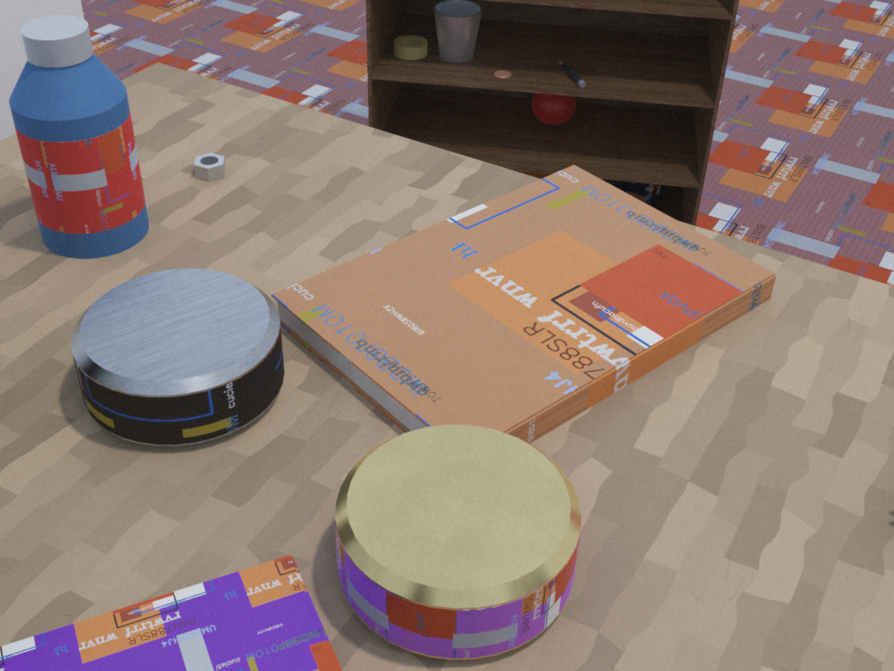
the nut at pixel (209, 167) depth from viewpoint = 60.2 centimeters
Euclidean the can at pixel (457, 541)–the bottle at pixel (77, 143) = 28.0 centimeters
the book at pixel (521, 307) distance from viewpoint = 49.5 centimeters
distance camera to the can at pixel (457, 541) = 35.6 centimeters
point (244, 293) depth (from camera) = 46.4 centimeters
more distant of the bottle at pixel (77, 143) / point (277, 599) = the bottle at pixel (77, 143)
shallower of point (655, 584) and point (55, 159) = point (655, 584)
